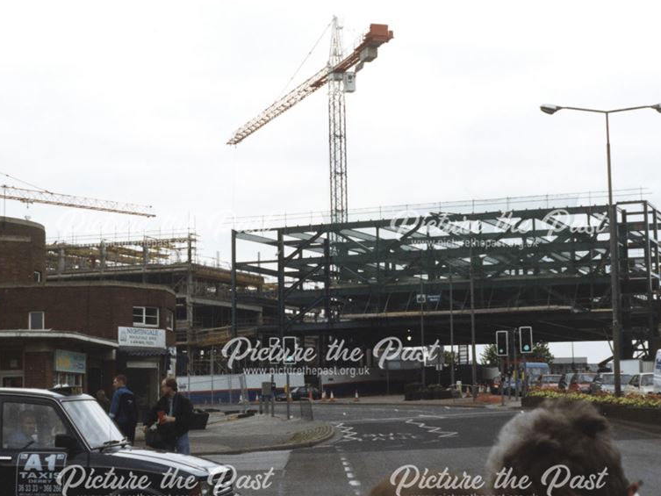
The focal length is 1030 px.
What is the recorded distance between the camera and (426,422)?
3523cm

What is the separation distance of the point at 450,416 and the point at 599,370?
40348mm

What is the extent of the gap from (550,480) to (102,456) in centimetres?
821

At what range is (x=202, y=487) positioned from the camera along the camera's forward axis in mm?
10454

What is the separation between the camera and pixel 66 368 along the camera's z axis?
3776 centimetres

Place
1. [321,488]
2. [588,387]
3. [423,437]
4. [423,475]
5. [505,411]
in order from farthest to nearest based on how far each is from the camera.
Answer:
[588,387], [505,411], [423,437], [321,488], [423,475]

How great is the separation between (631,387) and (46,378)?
26622 millimetres

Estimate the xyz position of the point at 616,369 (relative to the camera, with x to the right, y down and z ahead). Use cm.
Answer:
(1015, 430, 3659)

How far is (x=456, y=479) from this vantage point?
2.35 metres

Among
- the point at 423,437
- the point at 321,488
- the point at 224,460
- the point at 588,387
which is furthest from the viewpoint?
the point at 588,387

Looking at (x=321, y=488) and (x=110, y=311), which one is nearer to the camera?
(x=321, y=488)

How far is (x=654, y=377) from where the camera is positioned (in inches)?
1547

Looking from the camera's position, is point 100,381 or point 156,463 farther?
point 100,381

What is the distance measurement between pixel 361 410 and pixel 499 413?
1199 centimetres

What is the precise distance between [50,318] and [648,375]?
27939mm

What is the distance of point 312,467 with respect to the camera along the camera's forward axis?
2025 centimetres

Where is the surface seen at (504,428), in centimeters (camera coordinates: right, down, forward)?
(48, 50, 286)

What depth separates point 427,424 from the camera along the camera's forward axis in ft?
111

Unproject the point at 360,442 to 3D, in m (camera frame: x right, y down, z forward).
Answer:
(0.77, 5.05, 26.81)

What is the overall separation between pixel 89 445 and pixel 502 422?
949 inches

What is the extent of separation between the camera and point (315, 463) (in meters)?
21.0

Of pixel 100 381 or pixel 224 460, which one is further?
pixel 100 381

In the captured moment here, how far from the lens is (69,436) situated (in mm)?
10252
